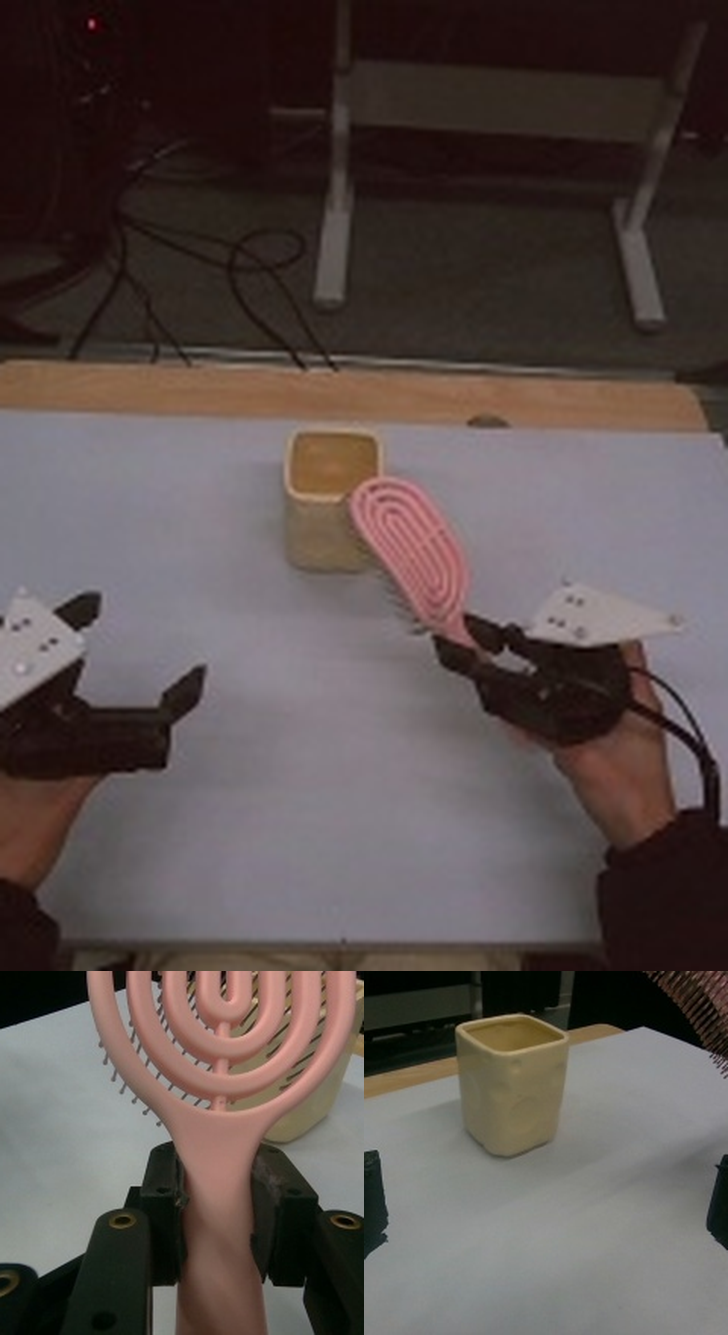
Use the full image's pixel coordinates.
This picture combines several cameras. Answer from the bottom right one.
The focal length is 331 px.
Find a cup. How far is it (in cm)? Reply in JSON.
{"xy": [513, 1085], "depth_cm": 27.0}
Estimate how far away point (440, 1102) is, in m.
0.405
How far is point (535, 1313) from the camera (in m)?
0.213
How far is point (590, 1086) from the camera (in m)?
0.448
